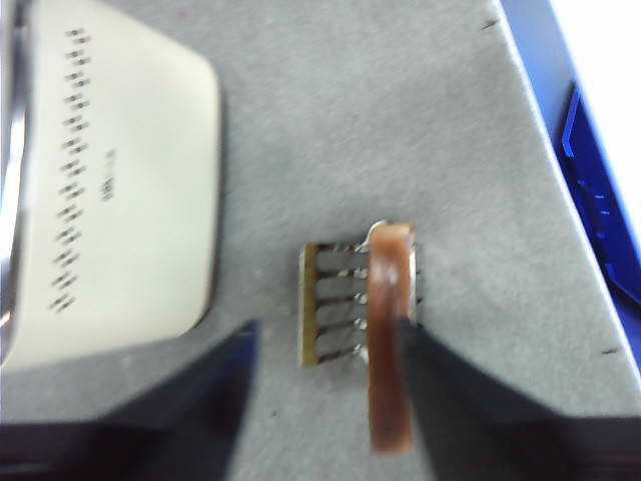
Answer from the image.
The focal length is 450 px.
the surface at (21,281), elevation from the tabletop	0.17 meters
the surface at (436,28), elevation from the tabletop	0.00 meters
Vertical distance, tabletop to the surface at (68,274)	0.14 meters
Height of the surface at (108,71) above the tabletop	0.12 meters
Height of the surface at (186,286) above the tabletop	0.05 meters
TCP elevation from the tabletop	0.20 meters
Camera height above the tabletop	0.31 meters
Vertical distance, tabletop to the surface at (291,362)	0.00 meters
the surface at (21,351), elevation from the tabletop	0.16 meters
